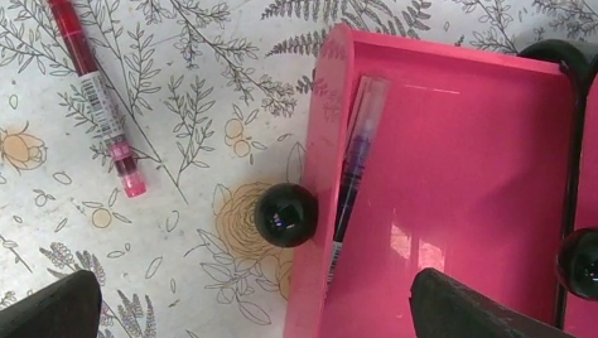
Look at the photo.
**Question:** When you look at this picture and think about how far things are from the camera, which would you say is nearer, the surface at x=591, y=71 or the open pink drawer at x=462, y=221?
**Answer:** The surface at x=591, y=71 is the nearer one.

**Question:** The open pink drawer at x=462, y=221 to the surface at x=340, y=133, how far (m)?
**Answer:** It comes to 0.107 metres.

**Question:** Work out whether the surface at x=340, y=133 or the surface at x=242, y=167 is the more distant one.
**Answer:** The surface at x=242, y=167 is the farther one.

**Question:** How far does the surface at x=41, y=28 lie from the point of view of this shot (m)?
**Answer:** I'd estimate 0.239 metres.

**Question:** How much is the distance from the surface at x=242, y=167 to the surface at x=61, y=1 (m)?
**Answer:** 0.110 metres

